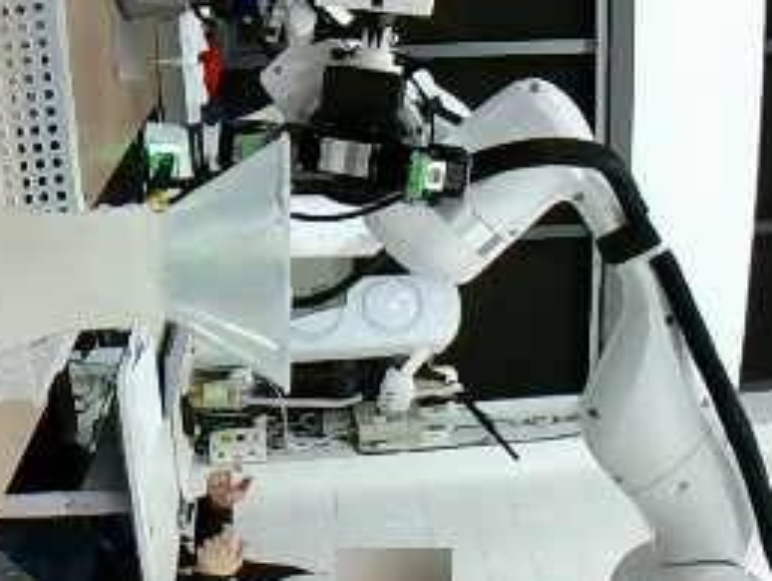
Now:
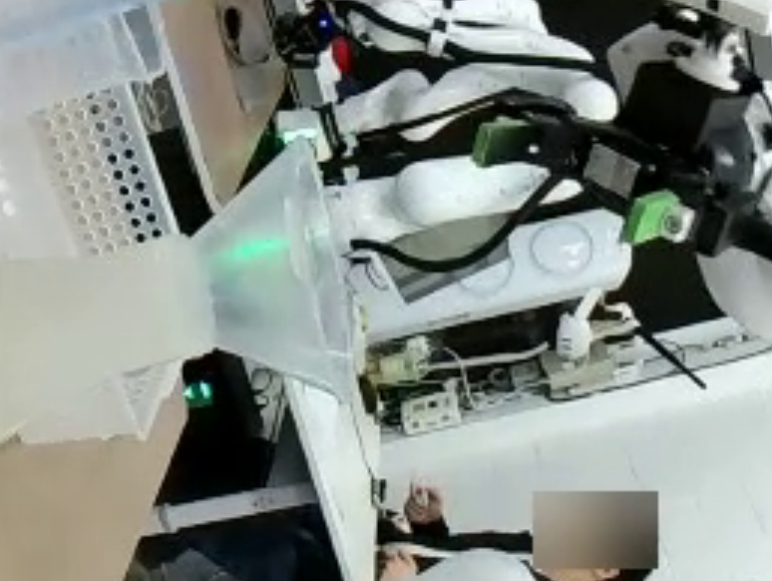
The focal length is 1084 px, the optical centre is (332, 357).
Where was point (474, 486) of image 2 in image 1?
[272, 524]
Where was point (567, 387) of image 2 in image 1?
[375, 441]
